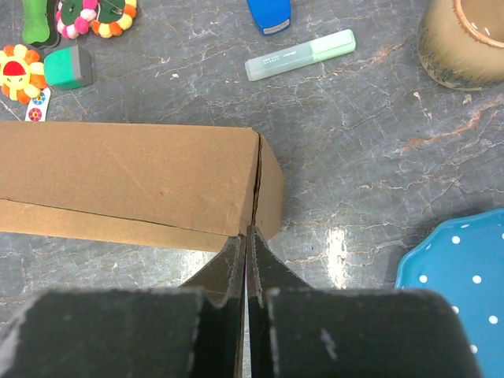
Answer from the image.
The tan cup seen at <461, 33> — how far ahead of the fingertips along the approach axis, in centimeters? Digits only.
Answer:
16.1
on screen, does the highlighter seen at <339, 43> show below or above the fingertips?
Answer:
above
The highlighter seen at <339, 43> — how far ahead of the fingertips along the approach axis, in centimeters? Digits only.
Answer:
23.8
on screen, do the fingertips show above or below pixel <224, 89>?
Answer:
below
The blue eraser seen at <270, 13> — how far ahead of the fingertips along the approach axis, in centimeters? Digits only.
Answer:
27.4
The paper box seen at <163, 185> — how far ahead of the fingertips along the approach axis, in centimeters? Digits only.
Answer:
2.9
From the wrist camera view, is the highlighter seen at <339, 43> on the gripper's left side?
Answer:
no
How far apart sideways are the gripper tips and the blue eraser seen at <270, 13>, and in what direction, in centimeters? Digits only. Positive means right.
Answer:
2.5
